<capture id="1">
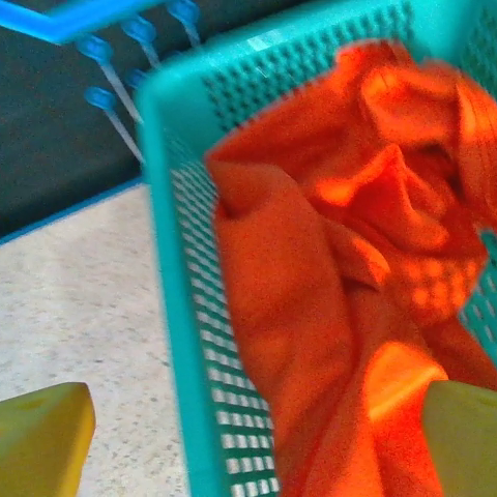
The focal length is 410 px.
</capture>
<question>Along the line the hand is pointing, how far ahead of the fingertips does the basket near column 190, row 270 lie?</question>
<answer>5.0 inches</answer>
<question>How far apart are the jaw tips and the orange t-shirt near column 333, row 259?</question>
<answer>4.9 inches</answer>
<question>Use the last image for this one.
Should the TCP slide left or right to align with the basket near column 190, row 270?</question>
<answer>Left</answer>
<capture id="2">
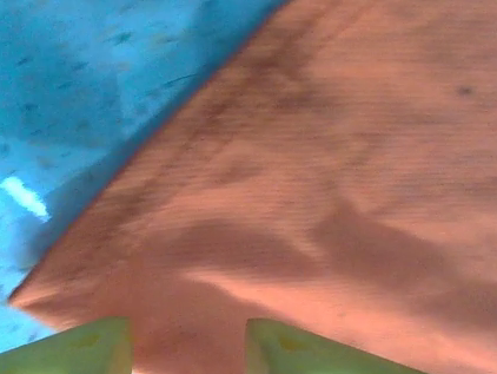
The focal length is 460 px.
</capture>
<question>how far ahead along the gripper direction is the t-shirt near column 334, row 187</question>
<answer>1.9 inches</answer>
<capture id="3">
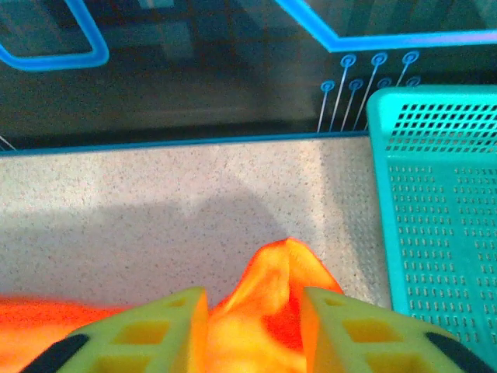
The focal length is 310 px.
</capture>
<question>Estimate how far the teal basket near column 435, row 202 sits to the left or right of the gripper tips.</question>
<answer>Right: 9.7 inches</answer>
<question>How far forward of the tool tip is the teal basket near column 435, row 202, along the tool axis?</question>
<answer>11.3 inches</answer>
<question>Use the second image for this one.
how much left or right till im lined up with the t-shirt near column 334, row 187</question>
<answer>Right: 1.6 inches</answer>
